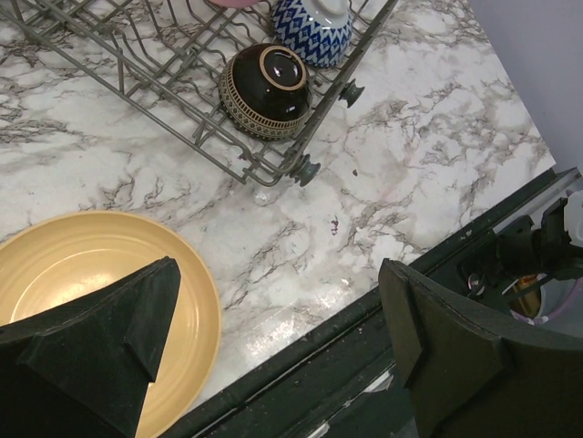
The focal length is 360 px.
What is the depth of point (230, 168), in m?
0.40
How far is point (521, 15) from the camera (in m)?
0.66
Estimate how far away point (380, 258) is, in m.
0.46
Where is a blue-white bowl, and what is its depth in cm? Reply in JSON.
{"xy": [314, 27], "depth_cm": 44.0}
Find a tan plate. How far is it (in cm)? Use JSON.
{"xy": [66, 257], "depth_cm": 30.6}
